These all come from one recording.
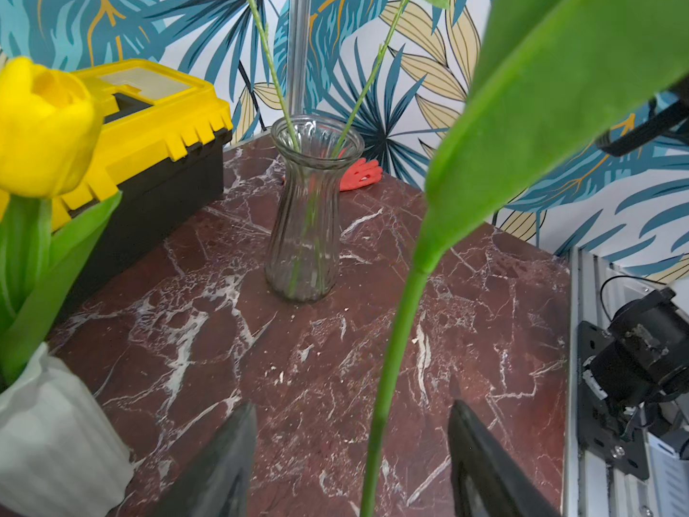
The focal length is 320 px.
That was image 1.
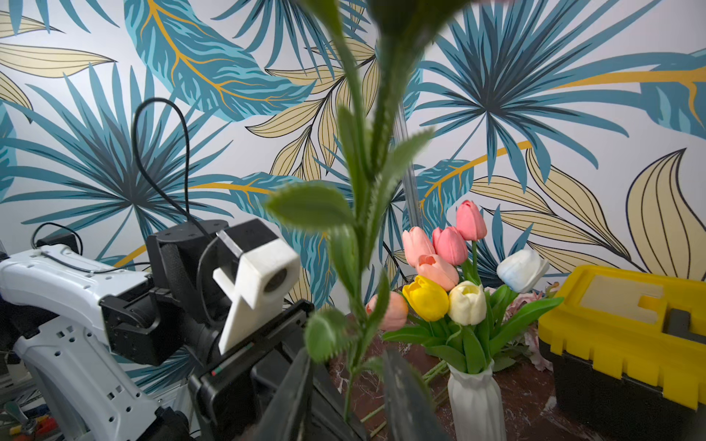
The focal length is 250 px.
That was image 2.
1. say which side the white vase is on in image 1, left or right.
left
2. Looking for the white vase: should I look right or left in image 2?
right
